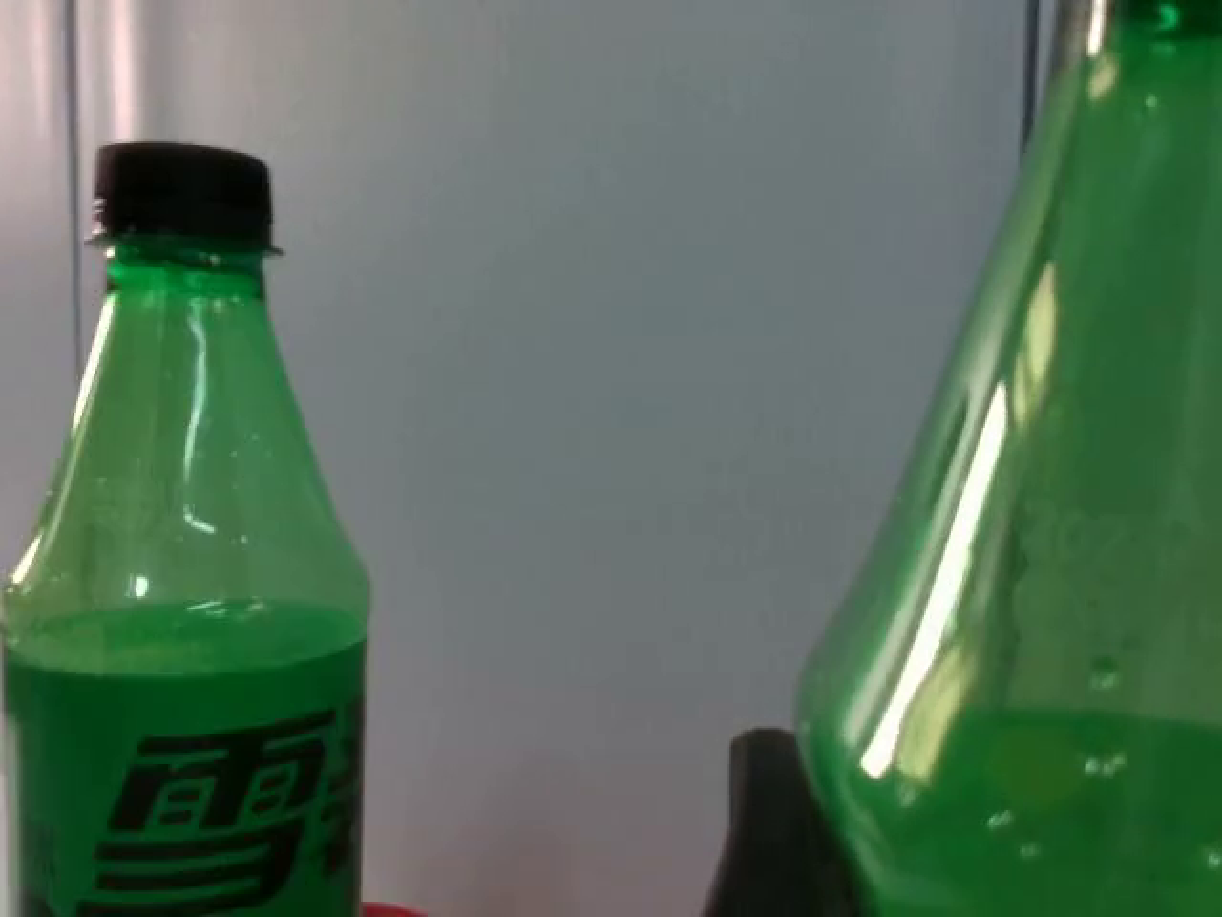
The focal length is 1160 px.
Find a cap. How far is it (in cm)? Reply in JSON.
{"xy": [155, 190], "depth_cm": 19.4}
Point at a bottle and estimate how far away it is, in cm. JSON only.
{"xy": [188, 591], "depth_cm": 19.3}
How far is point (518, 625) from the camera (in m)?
0.365
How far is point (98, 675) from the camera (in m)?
0.186
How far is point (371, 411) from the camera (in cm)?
39.3
